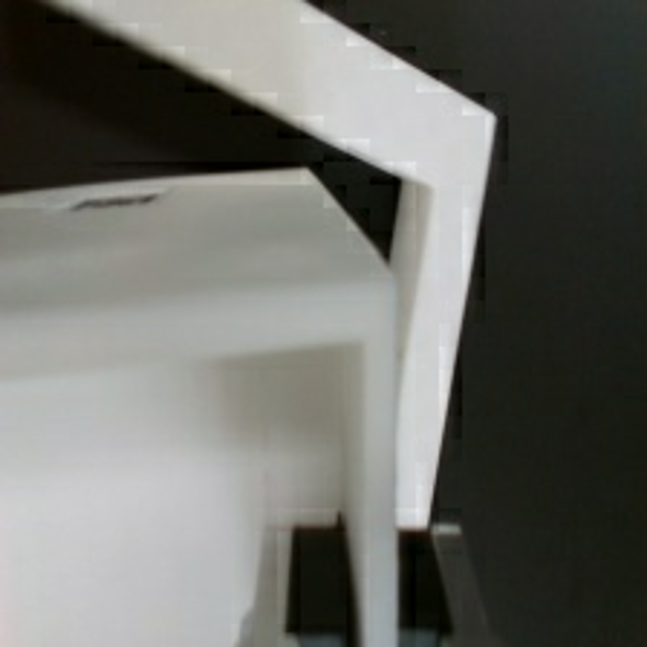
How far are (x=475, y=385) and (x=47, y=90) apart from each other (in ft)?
0.603

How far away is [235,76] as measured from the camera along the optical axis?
142mm

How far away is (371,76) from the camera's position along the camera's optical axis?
15.2 cm

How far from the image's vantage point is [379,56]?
15.1 centimetres

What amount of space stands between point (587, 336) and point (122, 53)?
0.216 metres

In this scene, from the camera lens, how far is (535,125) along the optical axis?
0.202 m

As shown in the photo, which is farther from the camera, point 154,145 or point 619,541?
point 619,541

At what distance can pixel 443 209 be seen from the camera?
0.165 m

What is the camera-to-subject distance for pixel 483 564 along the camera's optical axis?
0.740ft

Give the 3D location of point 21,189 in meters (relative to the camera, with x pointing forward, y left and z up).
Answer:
(0.158, 0.106, 0.025)

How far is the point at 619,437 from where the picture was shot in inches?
9.31

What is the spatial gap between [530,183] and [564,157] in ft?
0.060

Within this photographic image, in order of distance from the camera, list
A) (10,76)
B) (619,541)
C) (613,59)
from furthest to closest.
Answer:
(619,541) → (613,59) → (10,76)

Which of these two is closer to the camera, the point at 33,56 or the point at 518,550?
the point at 33,56

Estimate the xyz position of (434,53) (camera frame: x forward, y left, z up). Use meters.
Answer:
(0.187, -0.044, 0.061)

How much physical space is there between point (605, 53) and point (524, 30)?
0.043m

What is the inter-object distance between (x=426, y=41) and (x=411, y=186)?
35 millimetres

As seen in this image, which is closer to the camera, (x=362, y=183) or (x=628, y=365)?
(x=362, y=183)

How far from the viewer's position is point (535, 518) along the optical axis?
230mm

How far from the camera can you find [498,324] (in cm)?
21.1

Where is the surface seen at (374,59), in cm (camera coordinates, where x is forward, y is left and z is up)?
(15.1, -1.5, 4.8)

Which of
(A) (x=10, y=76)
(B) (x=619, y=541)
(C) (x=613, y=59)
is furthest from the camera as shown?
(B) (x=619, y=541)

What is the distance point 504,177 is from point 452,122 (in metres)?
0.053
